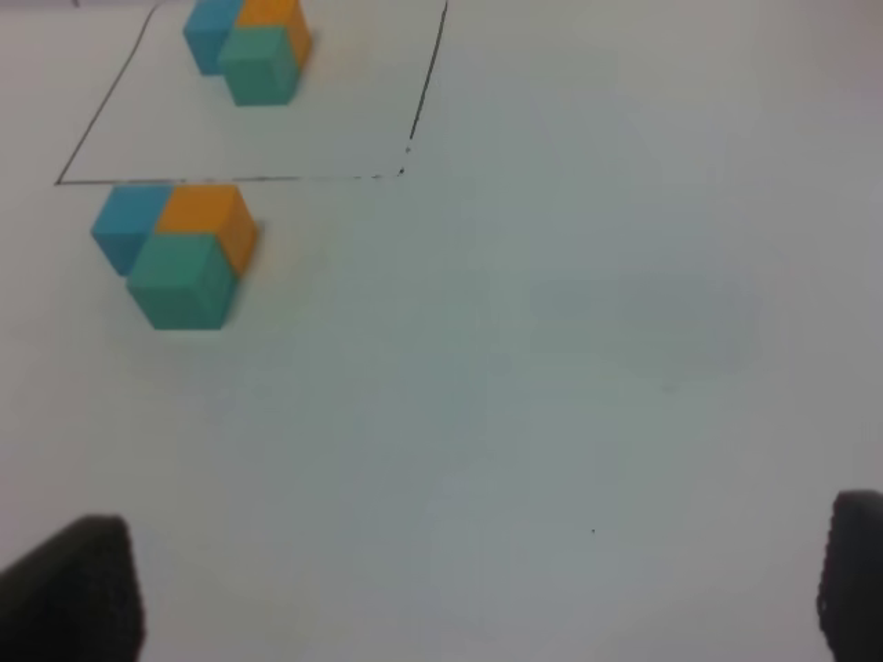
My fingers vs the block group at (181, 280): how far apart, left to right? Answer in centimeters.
Looks like 13.5 cm to the left.
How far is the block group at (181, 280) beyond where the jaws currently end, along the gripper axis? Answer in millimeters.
Looks like 337 mm.
